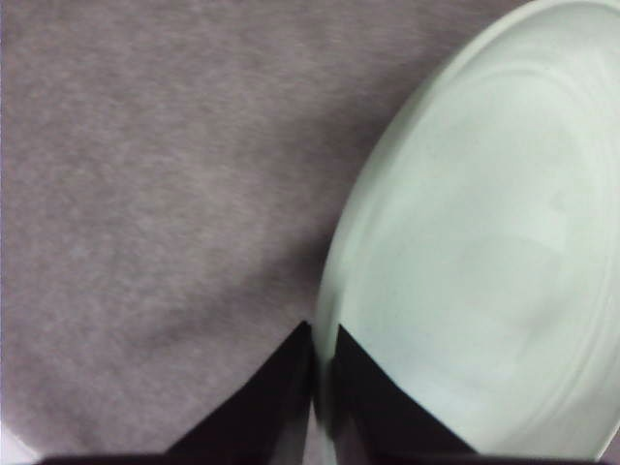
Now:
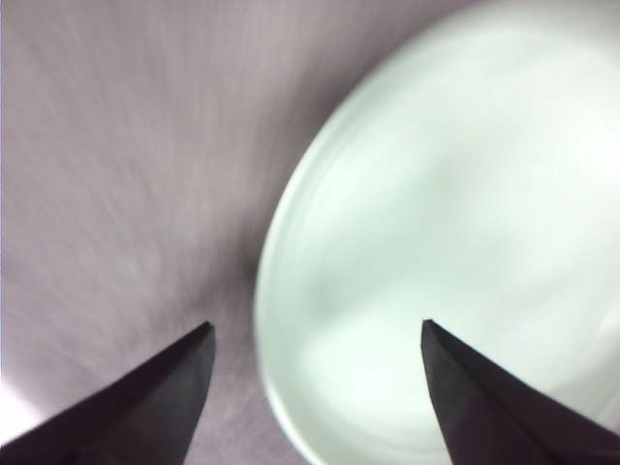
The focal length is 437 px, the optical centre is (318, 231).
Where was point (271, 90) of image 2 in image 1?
[222, 85]
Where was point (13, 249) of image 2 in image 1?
out of view
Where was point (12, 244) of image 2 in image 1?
out of view
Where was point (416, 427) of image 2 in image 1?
hidden
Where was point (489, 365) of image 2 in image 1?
on the gripper
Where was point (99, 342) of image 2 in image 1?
[55, 327]
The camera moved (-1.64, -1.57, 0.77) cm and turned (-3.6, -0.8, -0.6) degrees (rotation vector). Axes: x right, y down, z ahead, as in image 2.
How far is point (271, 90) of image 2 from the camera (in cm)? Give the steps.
Match in image 1: (222, 85)
Lens distortion: small
Without the rotation = (222, 85) rotated by (3.6, 0.8, 0.6) degrees = (228, 53)
Disparity in x = 228 - 271 = -43 px
Pixels from centre = 228 - 318 = -90 px
Depth = (focal length · move right - pixels from centre · move ahead) / disparity = (437 · (-1.64) - (-90) · 0.77) / (-43) = (-716.68 - (-69.3)) / (-43) = -647.38 / (-43) = 15.1 cm
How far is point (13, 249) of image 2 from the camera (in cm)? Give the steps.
Match in image 1: out of view, so can't triangulate
Depth ≈ 14.3 cm
